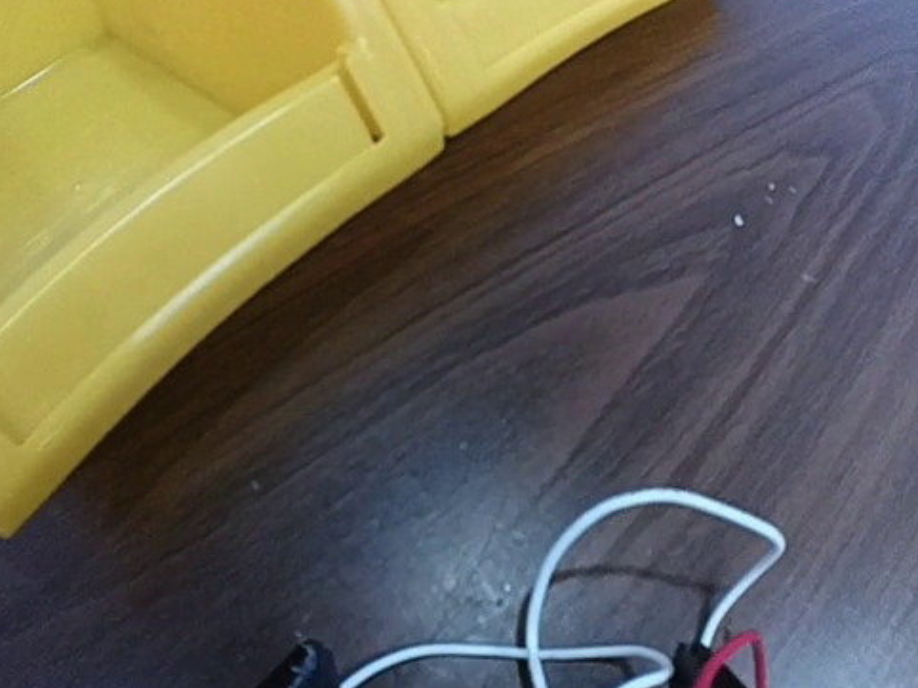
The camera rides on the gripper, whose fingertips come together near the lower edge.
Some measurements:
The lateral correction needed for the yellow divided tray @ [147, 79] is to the left.
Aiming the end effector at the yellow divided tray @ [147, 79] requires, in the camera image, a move up.
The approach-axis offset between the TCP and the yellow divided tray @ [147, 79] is 5.3 in.
